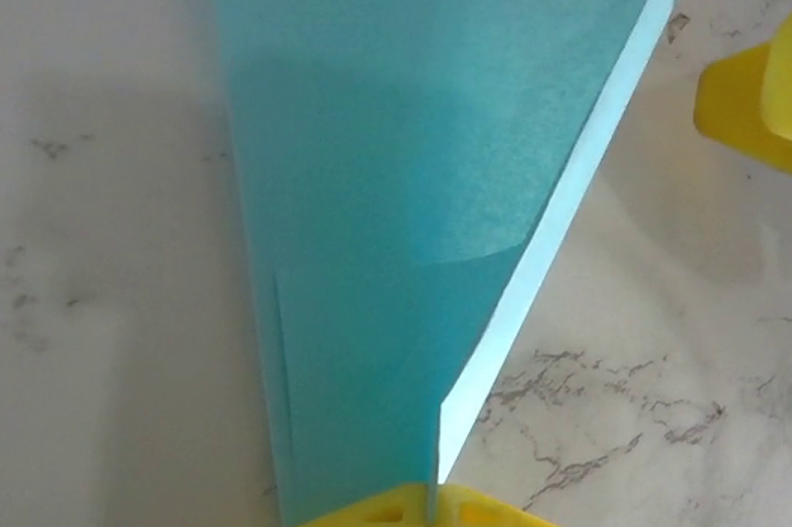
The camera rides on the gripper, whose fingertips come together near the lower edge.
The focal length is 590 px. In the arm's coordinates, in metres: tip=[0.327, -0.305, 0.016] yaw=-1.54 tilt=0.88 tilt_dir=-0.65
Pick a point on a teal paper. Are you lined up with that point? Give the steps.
Teal paper: pixel (412, 111)
Spot straight below the gripper: (413, 512)
Error right in the picture ≈ -0.003 m
Error up in the picture ≈ 0.070 m
Picture right, in the arm's axes = (cos(yaw), sin(yaw)) = (cos(-1.54), sin(-1.54)) = (0.031, -1.000)
Picture up, in the arm's axes = (-sin(yaw), cos(yaw)) = (1.000, 0.031)
Move = error right × picture right + error up × picture up = -0.003 × (0.031, -1.000) + 0.070 × (1.000, 0.031) = (0.070, 0.005) m
Target = tip + move = (0.327, -0.305) + (0.070, 0.005) = (0.397, -0.300) m
Distance to move = √(0.070² + 0.005²) = 0.070 m
Lined up (within 0.02 m)? 0.070 ≥ 0.02, so no
